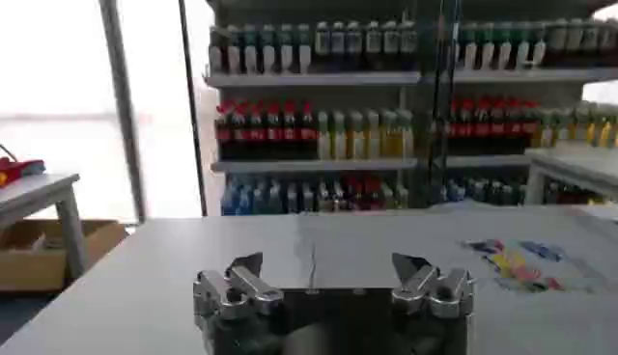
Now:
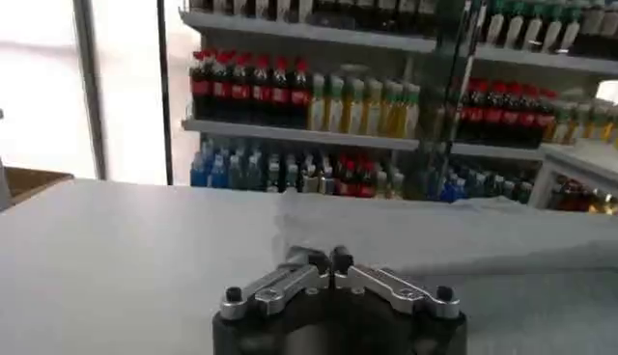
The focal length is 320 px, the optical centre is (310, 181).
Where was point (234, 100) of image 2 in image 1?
[252, 143]
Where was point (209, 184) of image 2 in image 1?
[236, 214]
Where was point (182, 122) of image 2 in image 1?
[211, 165]
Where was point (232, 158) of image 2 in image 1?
[255, 192]
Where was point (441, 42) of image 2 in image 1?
[424, 73]
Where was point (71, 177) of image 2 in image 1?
[117, 222]
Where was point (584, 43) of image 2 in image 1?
[554, 58]
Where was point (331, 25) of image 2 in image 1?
[329, 71]
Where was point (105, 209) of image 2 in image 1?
[180, 236]
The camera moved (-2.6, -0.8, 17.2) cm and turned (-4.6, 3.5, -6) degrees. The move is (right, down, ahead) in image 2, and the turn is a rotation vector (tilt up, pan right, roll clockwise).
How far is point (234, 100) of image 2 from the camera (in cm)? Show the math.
Match in image 1: (252, 143)
Lens distortion: small
Without the rotation = (252, 143) rotated by (4.6, -3.5, 6) degrees = (236, 109)
Disparity in y = 109 - 100 = 9 px, too small to triangulate
Depth ≈ 115.7 cm
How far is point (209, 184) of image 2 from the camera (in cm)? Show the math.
Match in image 1: (236, 214)
Lens distortion: small
Without the rotation = (236, 214) rotated by (4.6, -3.5, 6) degrees = (214, 180)
Disparity in x = 214 - 209 = 5 px, too small to triangulate
Depth ≈ 125.2 cm
